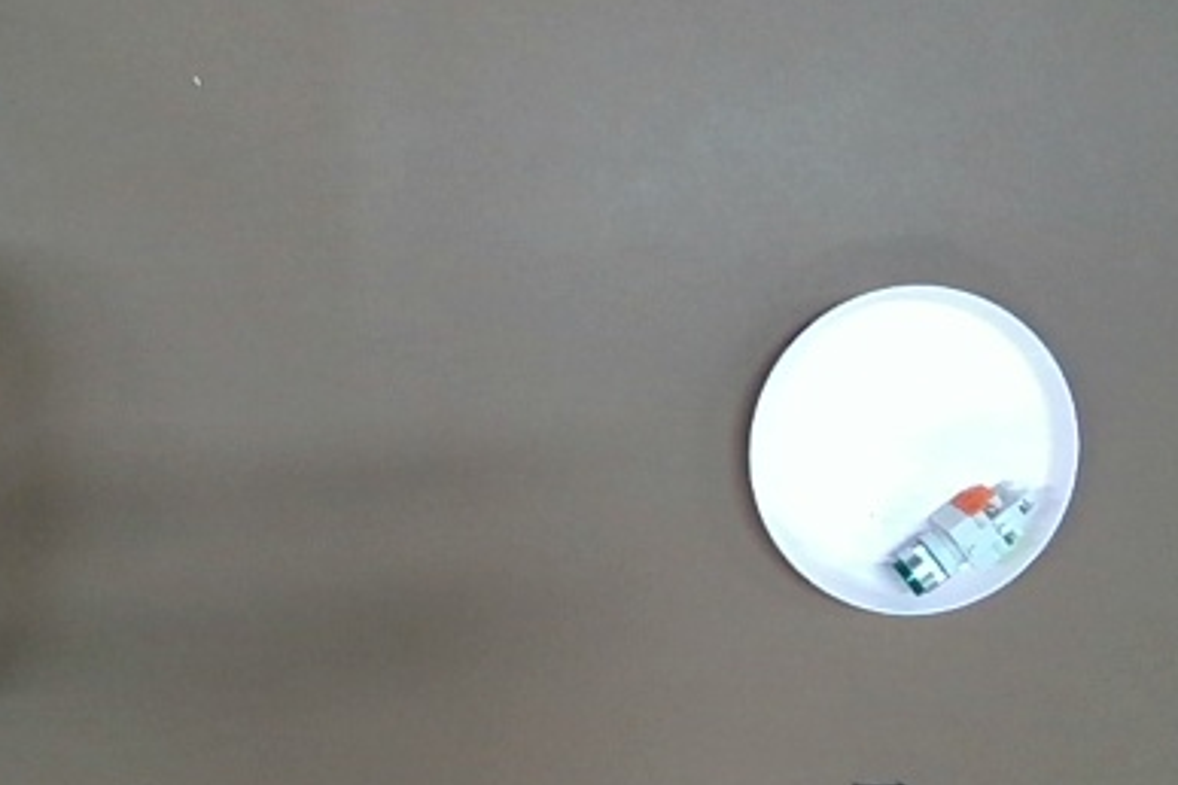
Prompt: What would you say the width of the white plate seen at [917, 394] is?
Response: 18 cm.

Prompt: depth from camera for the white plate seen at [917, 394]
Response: 66 cm.

